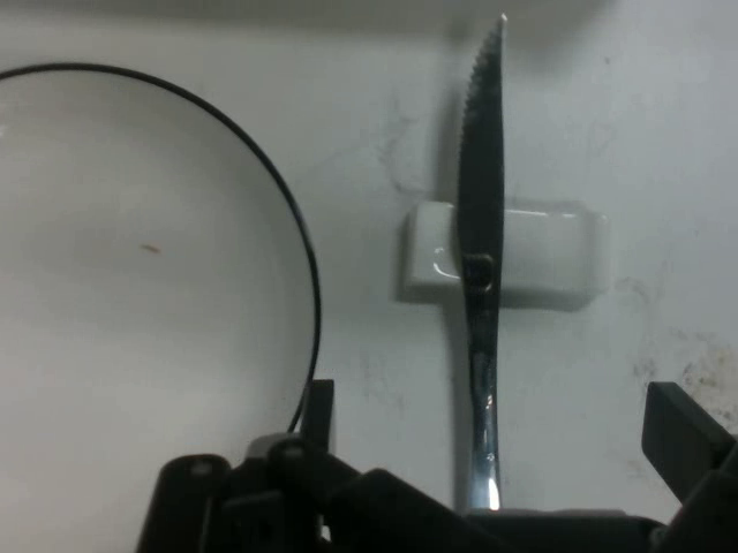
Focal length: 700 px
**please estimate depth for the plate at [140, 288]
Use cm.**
Approx. 26.2 centimeters.

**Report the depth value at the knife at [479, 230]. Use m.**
Approx. 0.249 meters.

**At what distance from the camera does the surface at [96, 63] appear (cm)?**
Approx. 27.4 centimeters.

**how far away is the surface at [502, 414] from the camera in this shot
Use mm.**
Approx. 262 millimeters.

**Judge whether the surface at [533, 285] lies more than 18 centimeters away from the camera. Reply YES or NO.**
YES.

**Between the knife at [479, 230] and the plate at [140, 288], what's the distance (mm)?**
Approx. 127 millimeters.

